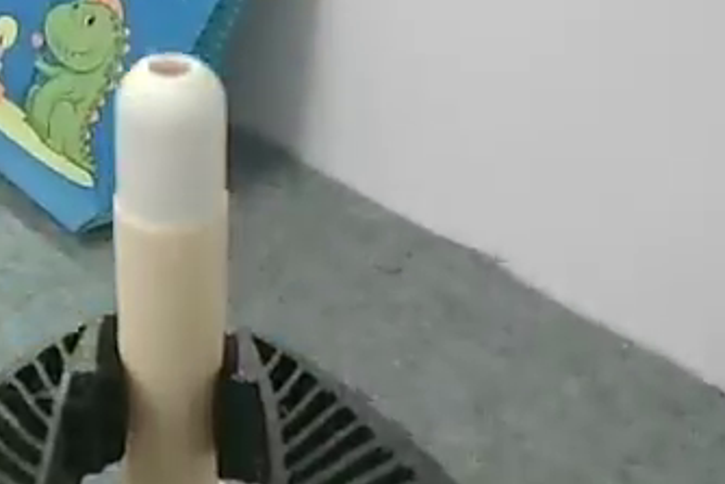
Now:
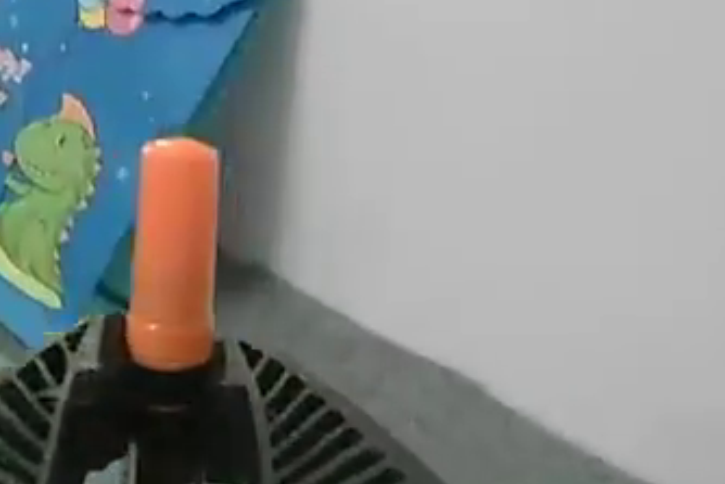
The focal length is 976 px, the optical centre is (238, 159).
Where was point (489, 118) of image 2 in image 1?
out of view
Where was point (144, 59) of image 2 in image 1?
out of view
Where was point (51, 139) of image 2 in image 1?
[79, 21]
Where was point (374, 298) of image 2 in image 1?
[401, 180]
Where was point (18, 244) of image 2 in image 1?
[49, 125]
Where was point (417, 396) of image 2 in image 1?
[442, 273]
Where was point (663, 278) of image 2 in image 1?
[691, 157]
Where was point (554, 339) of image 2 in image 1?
[579, 218]
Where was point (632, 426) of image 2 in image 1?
[653, 302]
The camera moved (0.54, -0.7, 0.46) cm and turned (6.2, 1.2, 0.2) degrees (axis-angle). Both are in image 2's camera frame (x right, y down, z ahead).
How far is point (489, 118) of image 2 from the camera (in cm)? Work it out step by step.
In image 1: out of view, so can't triangulate
Depth ≈ 47.2 cm
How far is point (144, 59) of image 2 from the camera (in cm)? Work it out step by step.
In image 1: out of view, so can't triangulate
Depth ≈ 54.7 cm
